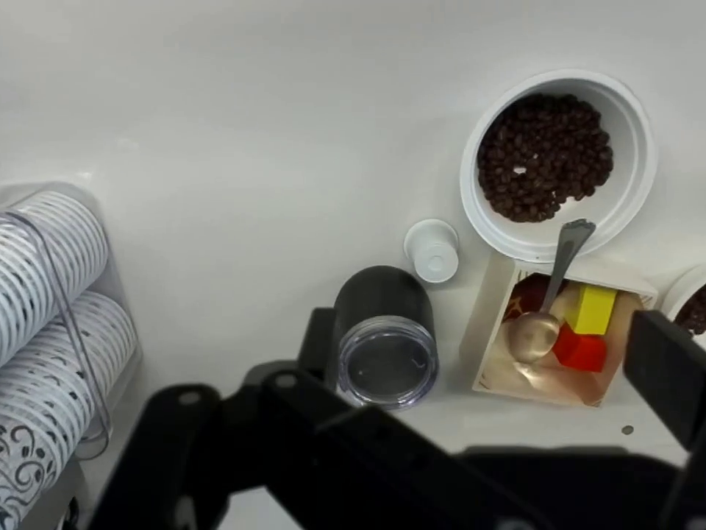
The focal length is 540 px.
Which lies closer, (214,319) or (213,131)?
(213,131)

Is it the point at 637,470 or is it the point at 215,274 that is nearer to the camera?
the point at 637,470

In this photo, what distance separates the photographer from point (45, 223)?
419 mm

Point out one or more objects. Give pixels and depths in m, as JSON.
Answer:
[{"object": "spoon", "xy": [534, 334], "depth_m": 0.516}, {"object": "wooden box", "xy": [482, 332], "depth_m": 0.490}]

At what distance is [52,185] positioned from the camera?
46.9 cm

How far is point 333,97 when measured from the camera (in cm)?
44.1

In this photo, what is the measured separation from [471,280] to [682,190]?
0.673 feet

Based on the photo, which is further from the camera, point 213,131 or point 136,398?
point 136,398

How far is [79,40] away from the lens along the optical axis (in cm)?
42.3

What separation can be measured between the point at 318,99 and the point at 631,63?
0.839 ft

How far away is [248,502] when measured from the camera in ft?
2.119

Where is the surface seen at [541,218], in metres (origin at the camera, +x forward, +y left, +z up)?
(0.468, -0.166, 0.041)

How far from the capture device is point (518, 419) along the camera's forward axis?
1.938ft

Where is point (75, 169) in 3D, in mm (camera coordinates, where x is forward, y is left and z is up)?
(465, 232, 80)

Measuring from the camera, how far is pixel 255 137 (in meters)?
0.454

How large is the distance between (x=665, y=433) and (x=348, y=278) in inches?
16.38

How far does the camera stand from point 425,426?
0.593 meters

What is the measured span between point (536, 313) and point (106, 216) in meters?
0.397
